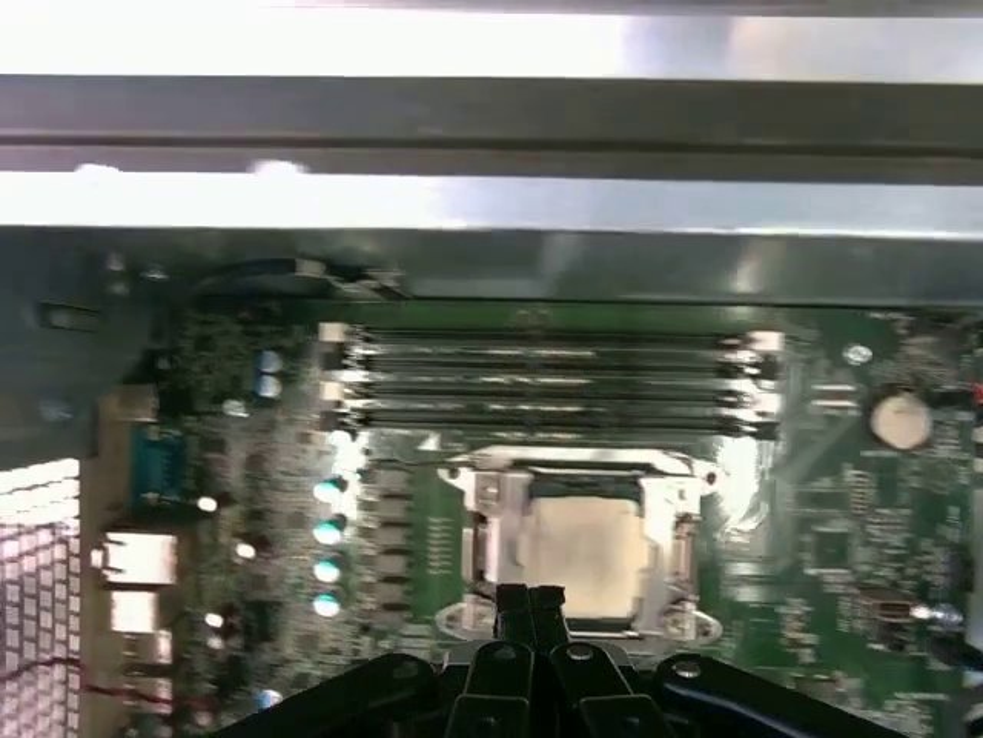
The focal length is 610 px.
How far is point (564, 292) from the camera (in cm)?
20.5
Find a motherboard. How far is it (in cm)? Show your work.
Pixel: (739, 483)
Edge pixels: (128, 516), (971, 520)
Apparent size = sqrt((971 - 128)**2 + (520 - 516)**2) = 843 px
Real size ~ 30.3 cm
Depth = focal length * real size / apparent size = 610 * 30.3 / 843 = 21.9 cm
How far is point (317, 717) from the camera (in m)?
0.09
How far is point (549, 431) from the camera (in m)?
0.22
